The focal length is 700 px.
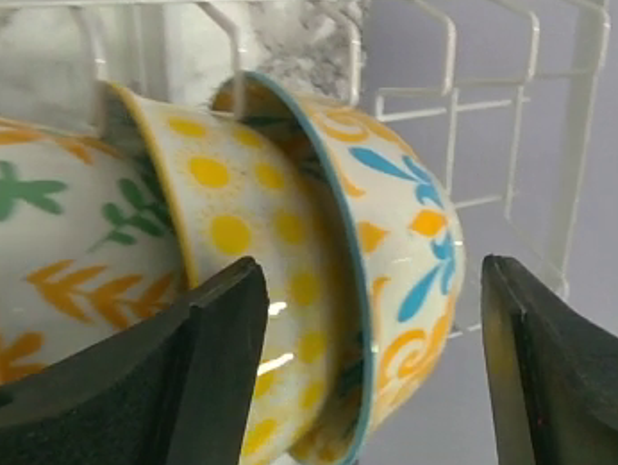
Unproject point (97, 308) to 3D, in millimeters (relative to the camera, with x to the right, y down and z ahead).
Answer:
(-41, 15, 146)

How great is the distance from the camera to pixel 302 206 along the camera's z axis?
0.568 ft

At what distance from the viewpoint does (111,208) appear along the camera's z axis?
158mm

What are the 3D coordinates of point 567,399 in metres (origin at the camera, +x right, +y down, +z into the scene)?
(0.029, 0.019, 0.078)

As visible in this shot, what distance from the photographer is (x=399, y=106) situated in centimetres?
64.1

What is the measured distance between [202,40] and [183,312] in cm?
29.7

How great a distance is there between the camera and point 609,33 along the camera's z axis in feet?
1.850

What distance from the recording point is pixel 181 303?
0.117 meters

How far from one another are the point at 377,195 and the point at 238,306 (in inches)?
2.13

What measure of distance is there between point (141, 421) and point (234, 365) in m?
0.045

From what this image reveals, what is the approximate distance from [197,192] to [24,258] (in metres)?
0.037

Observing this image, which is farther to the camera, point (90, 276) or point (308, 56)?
point (308, 56)

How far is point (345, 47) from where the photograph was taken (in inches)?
22.39

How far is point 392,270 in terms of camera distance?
0.555ft

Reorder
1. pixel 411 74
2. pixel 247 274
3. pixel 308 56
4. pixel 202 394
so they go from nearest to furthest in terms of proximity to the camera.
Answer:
pixel 202 394 < pixel 247 274 < pixel 308 56 < pixel 411 74

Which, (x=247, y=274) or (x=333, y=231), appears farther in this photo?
(x=333, y=231)

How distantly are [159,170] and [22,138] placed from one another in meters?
0.031

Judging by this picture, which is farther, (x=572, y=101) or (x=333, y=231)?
(x=572, y=101)

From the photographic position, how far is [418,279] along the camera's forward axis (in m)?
0.177

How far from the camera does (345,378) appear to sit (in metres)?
0.181

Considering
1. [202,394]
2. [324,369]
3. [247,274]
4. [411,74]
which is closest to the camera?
[202,394]

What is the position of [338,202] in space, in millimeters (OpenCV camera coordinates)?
(7, -7, 165)

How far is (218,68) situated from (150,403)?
0.335 m
